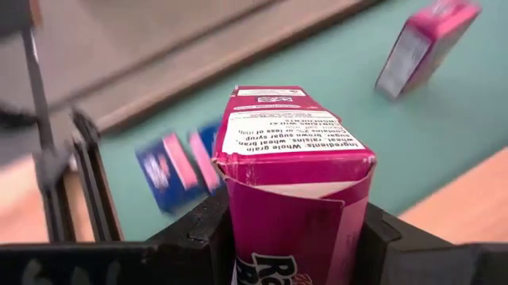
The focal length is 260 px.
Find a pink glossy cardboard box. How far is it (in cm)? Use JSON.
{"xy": [293, 171], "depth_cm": 5.9}
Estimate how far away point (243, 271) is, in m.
0.07
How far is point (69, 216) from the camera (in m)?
0.37
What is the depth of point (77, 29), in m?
1.63
